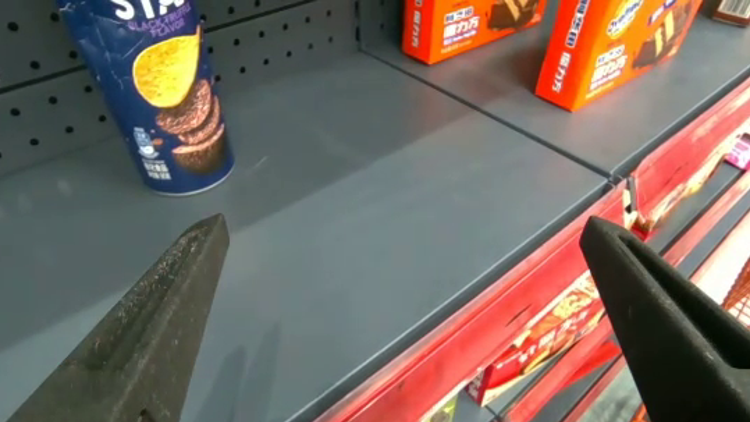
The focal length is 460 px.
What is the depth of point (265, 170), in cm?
33.5
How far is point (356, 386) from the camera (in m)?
0.22
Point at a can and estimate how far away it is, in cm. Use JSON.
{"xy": [138, 35], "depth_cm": 24.4}
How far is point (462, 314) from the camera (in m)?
0.25
